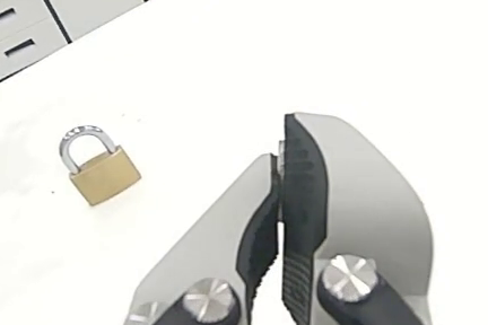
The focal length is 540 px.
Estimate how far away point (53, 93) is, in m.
0.581
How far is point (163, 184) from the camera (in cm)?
41.0
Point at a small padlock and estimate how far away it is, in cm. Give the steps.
Position in the image: (103, 176)
Edges: (71, 179), (117, 146)
Apparent size = √((117 − 71)² + (179 − 146)²) = 57 px
Physical size ≈ 4.3 cm
Distance from the camera = focal length × physical size ÷ apparent size = 540 × 4.3 ÷ 57 = 40.7 cm
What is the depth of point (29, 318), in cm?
35.6
